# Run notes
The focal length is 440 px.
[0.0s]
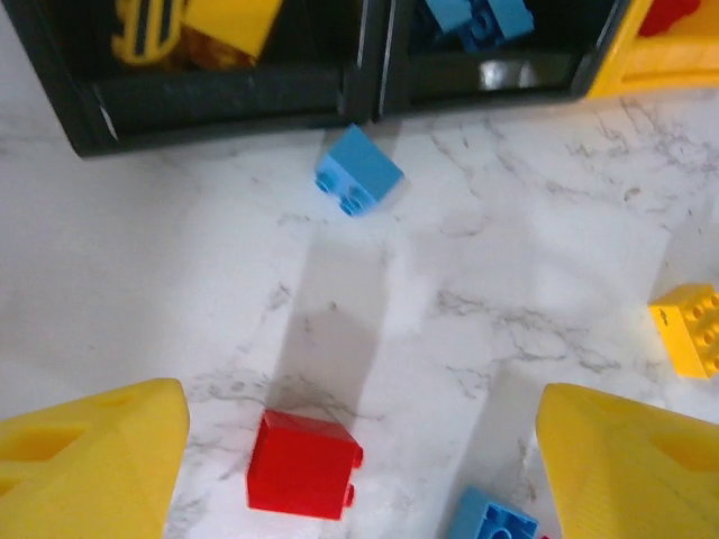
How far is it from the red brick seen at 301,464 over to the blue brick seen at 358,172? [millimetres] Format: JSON {"value_mm": 122}
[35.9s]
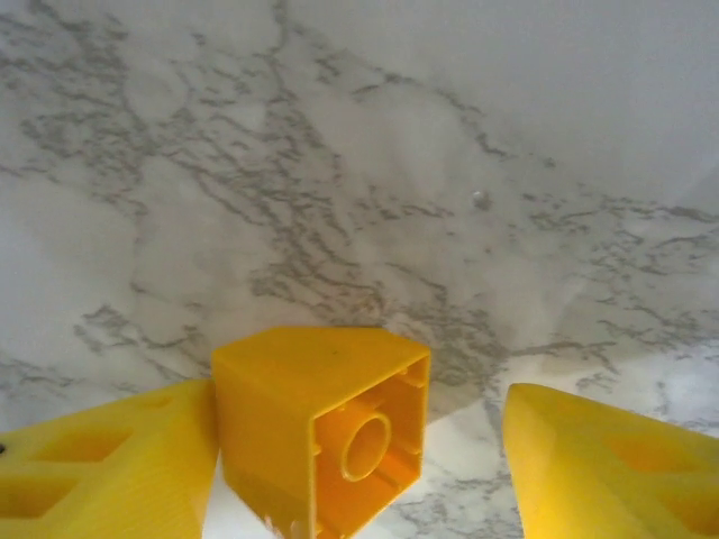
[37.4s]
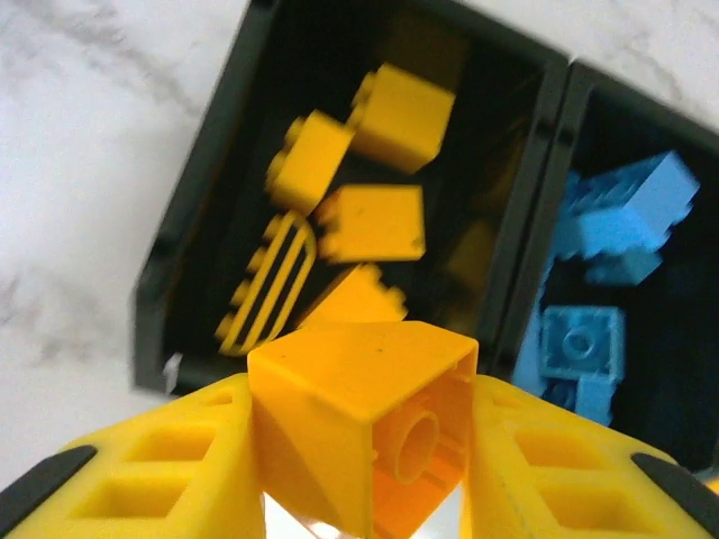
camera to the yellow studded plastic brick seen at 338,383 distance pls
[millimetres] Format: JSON {"value_mm": 74}
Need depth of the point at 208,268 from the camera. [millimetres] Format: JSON {"value_mm": 188}
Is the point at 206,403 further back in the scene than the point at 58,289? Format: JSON {"value": false}
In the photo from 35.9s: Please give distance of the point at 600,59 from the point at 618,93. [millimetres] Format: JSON {"value_mm": 7}
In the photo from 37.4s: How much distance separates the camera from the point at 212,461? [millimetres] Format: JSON {"value_mm": 61}
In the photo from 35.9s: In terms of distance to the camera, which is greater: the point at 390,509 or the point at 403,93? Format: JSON {"value": "point at 390,509"}
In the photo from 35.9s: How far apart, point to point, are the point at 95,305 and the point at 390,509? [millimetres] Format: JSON {"value_mm": 84}
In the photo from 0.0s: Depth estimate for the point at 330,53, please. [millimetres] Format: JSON {"value_mm": 196}
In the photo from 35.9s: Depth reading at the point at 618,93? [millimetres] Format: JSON {"value_mm": 79}
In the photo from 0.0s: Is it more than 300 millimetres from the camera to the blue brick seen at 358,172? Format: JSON {"value": false}
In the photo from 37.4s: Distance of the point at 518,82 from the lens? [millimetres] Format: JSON {"value_mm": 181}
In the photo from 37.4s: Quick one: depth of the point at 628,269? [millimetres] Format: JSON {"value_mm": 228}
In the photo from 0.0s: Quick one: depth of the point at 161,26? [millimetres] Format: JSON {"value_mm": 170}
